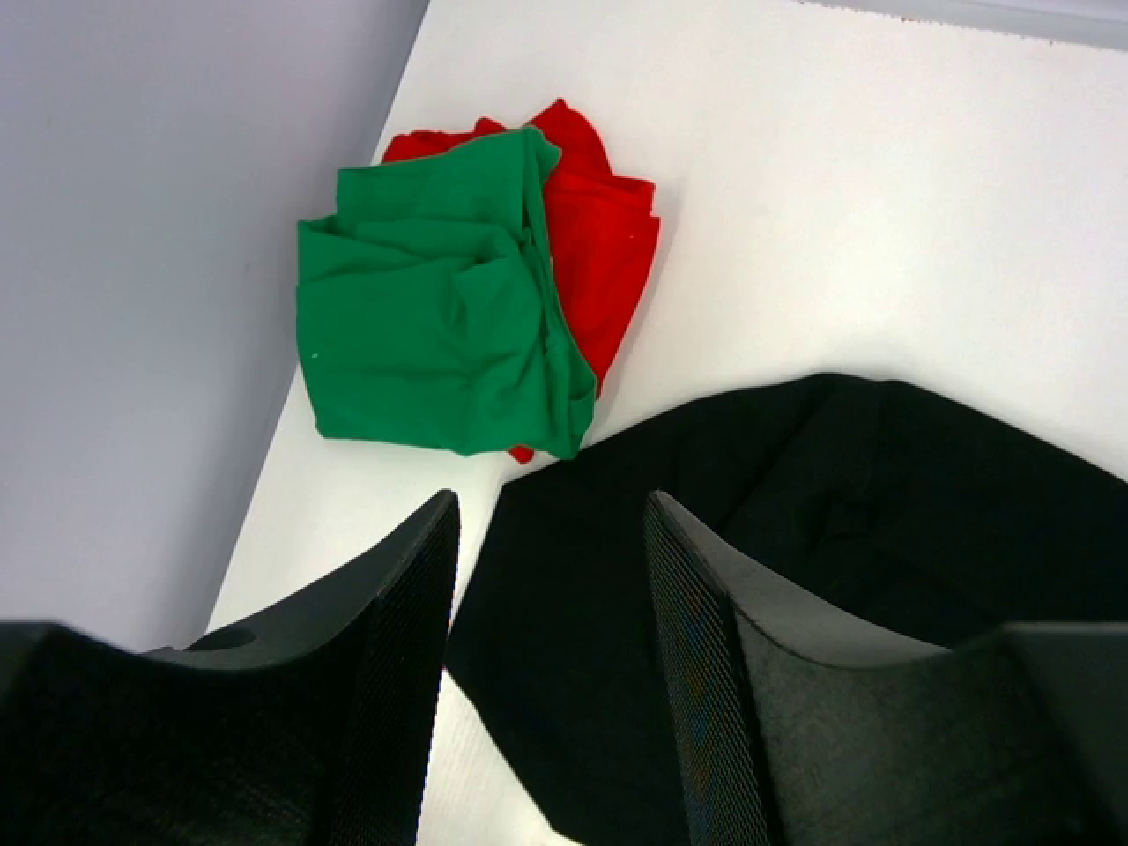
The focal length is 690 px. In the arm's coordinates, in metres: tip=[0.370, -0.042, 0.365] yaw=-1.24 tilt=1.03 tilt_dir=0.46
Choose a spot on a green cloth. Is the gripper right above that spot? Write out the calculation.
Green cloth: at (436, 342)
Spot straight below the gripper: (661, 522)
Gap right in the image ≈ -0.152 m
Gap up in the image ≈ 0.126 m
Image right, in the arm's axes = (cos(yaw), sin(yaw)) = (cos(-1.24), sin(-1.24)) = (0.325, -0.946)
Image up, in the arm's axes = (-sin(yaw), cos(yaw)) = (0.946, 0.325)
Move = gap right × image right + gap up × image up = -0.152 × (0.325, -0.946) + 0.126 × (0.946, 0.325) = (0.070, 0.185) m
New position = tip + move = (0.370, -0.042) + (0.070, 0.185) = (0.440, 0.143) m
Distance to move = √(0.070² + 0.185²) = 0.198 m
Lined up (within 0.02 m)? 0.198 ≥ 0.02, so no
